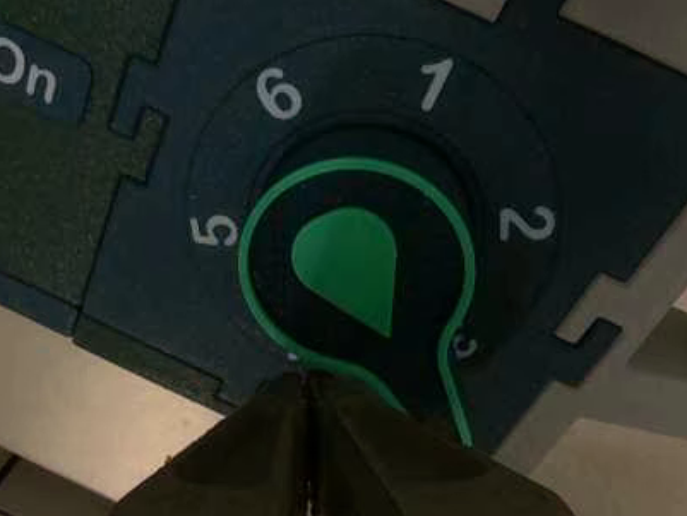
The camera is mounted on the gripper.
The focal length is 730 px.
how far away is the spot at (29, 427) from the camera in this shot
Answer:
The camera is 30.3 centimetres from the spot at (29, 427).
Report the depth value at the spot at (506, 90).
Answer:
About 13.2 centimetres from the camera.
Find the distance between the spot at (429, 33) and the camera.
Answer:
Roughly 12.9 centimetres.
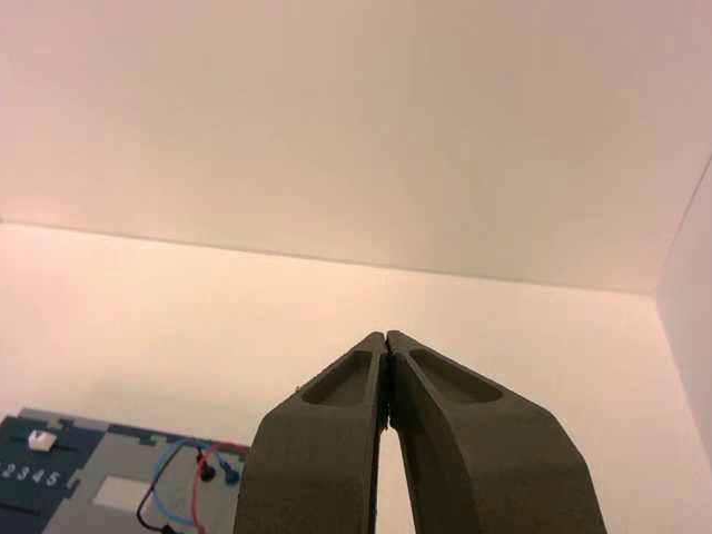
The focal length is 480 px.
how far away is the spot at (692, 89) from the camera in this shot
Answer:
The camera is 49.1 centimetres from the spot at (692, 89).
Report the depth value at the spot at (45, 436).
Answer:
About 42.7 centimetres from the camera.
Find the distance between the spot at (195, 67) and the camera.
Answer:
Roughly 60.4 centimetres.
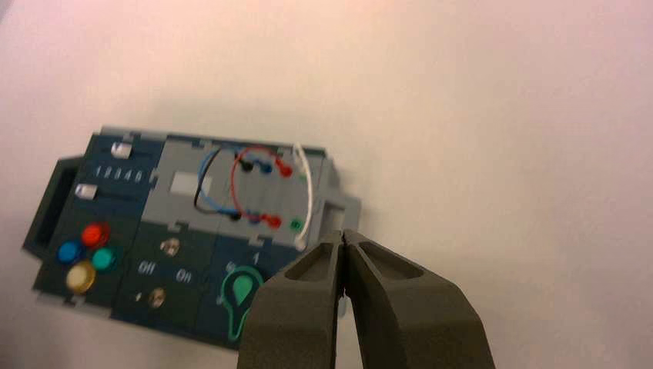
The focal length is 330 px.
how far away is the spot at (279, 214) from the camera in this shot
Answer:
The camera is 34.4 centimetres from the spot at (279, 214).
Report the depth value at the spot at (599, 155).
Answer:
About 38.3 centimetres from the camera.
Find the distance between the spot at (138, 284) and the camera.
Answer:
Roughly 34.8 centimetres.
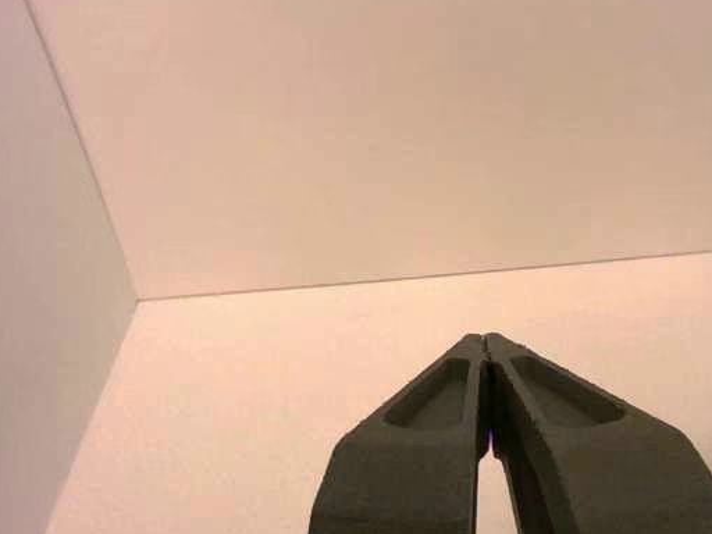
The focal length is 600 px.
how far away is the spot at (66, 123) from the camera in this shot
Answer:
The camera is 61.1 centimetres from the spot at (66, 123).
Report the depth value at the spot at (98, 15).
Answer:
About 56.1 centimetres from the camera.
Find the distance between the spot at (415, 85) and the camera.
Answer:
Roughly 59.2 centimetres.
